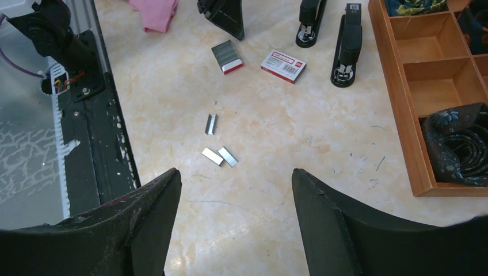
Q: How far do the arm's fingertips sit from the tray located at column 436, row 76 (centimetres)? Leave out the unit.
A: 36.9
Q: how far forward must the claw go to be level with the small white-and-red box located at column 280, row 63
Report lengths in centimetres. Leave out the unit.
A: 29.1
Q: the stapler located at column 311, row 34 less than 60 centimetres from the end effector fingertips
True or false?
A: True
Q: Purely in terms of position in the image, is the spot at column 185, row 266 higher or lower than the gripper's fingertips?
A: Lower
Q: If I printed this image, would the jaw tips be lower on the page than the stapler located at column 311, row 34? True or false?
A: True
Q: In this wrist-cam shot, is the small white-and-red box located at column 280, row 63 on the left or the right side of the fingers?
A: right
